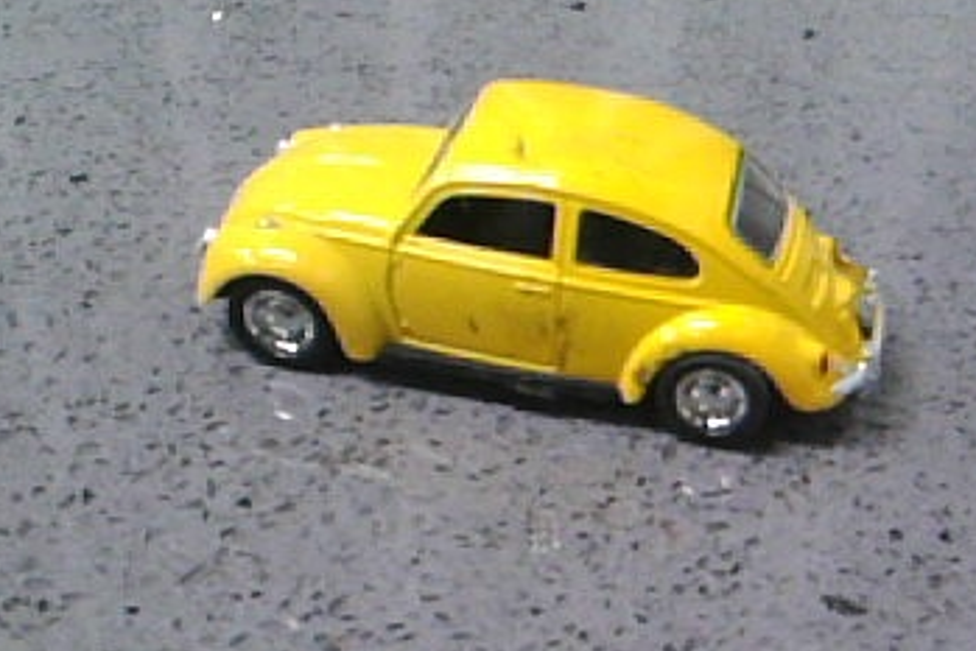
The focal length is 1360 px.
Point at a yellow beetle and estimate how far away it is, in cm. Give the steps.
Location: (588, 236)
Edge pixels: (242, 190), (881, 307)
Span in pixels = sqrt((881 - 242)^2 + (307 - 190)^2) = 650 px
Physical span: about 10.4 cm
Depth = focal length * physical span / span in pixels = 1360 * 10.4 / 650 = 21.8 cm
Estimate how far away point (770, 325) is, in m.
0.205
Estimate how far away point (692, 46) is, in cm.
33.9
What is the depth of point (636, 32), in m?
0.342
